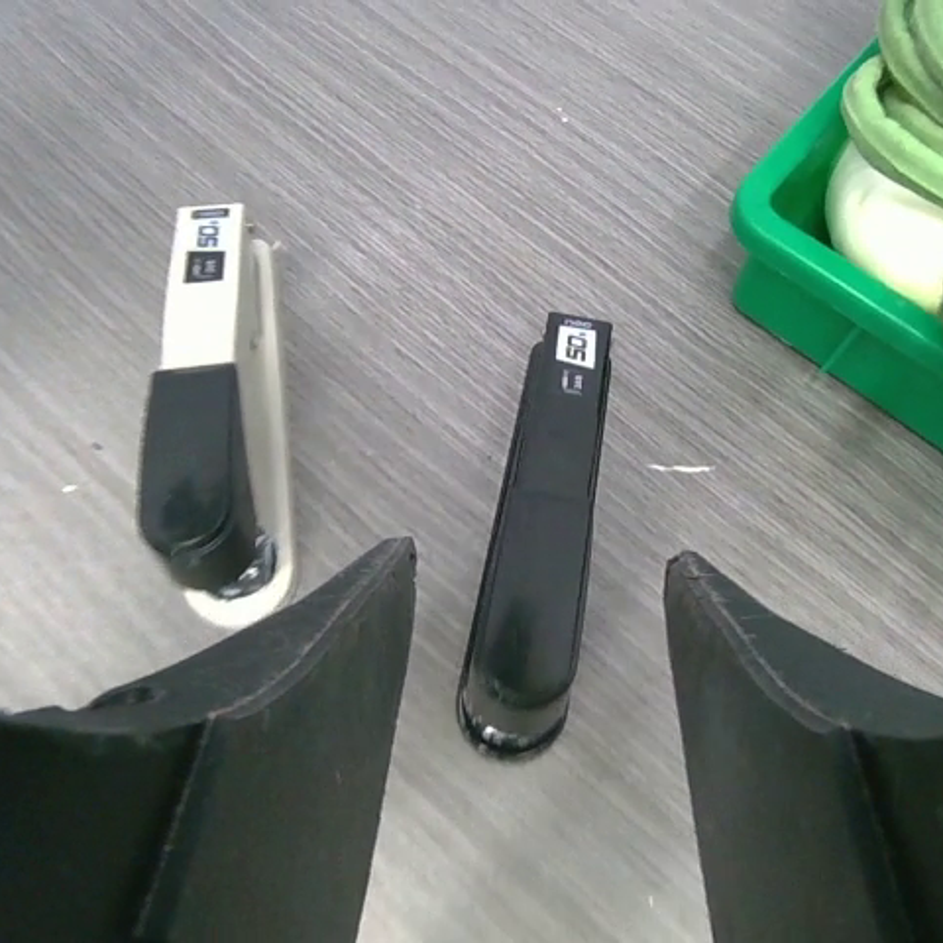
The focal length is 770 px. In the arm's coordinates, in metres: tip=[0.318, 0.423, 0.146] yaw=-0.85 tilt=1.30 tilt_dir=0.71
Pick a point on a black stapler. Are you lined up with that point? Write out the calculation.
Black stapler: at (539, 531)
Going straight down, the gripper lands at: (526, 625)
Offset right in the picture ≈ 0.003 m
Offset up in the picture ≈ 0.028 m
Picture right, in the arm's axes = (cos(yaw), sin(yaw)) = (cos(-0.85), sin(-0.85)) = (0.660, -0.751)
Picture up, in the arm's axes = (-sin(yaw), cos(yaw)) = (0.751, 0.660)
Move = offset right · picture right + offset up · picture up = 0.003 · (0.660, -0.751) + 0.028 · (0.751, 0.660) = (0.023, 0.016) m
Target = tip + move = (0.318, 0.423) + (0.023, 0.016) = (0.341, 0.439) m
Length of the move = √(0.023² + 0.016²) = 0.028 m
Lined up (within 0.02 m)? 0.028 ≥ 0.02, so no
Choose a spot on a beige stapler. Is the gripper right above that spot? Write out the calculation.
Beige stapler: at (211, 405)
Going straight down, the gripper lands at: (526, 625)
Offset right in the picture ≈ -0.095 m
Offset up in the picture ≈ 0.065 m
Picture right, in the arm's axes = (cos(yaw), sin(yaw)) = (cos(-0.85), sin(-0.85)) = (0.660, -0.751)
Picture up, in the arm's axes = (-sin(yaw), cos(yaw)) = (0.751, 0.660)
Move = offset right · picture right + offset up · picture up = -0.095 · (0.660, -0.751) + 0.065 · (0.751, 0.660) = (-0.014, 0.114) m
Target = tip + move = (0.318, 0.423) + (-0.014, 0.114) = (0.304, 0.537) m
Length of the move = √((-0.014)² + 0.114²) = 0.115 m
Lined up (within 0.02 m)? 0.115 ≥ 0.02, so no
